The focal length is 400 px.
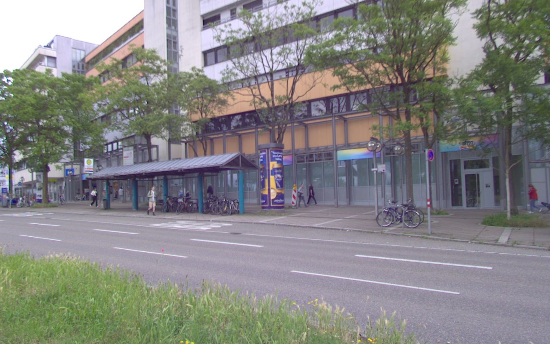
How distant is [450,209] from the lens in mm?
26888

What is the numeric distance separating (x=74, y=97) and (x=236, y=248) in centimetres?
3480

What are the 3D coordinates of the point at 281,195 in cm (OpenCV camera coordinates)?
(34, 135, 2419)

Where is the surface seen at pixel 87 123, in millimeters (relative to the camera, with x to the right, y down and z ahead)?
(-17510, -4401, 36846)

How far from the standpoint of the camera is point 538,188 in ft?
80.3

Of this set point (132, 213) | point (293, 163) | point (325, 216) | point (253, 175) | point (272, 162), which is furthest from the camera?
point (253, 175)

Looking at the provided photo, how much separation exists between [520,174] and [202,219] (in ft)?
63.2

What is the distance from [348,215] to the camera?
2269 cm

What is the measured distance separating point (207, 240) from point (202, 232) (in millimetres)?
3266

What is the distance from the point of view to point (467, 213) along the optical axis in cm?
2364

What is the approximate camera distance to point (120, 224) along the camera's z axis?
2059cm

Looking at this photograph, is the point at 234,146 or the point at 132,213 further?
the point at 234,146

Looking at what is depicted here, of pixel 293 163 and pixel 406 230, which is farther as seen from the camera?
pixel 293 163

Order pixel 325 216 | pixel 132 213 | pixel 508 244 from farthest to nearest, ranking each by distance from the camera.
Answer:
pixel 132 213
pixel 325 216
pixel 508 244

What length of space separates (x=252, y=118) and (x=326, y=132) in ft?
39.1

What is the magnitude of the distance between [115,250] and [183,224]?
10045 mm

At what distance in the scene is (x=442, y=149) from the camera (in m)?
25.3

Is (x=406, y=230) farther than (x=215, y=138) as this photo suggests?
No

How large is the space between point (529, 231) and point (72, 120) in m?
34.4

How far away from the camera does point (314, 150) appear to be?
3249 centimetres

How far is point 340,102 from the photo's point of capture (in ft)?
121

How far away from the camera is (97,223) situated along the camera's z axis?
21.3 meters

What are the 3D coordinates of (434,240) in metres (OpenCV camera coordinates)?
(5.28, 2.19, 13.68)
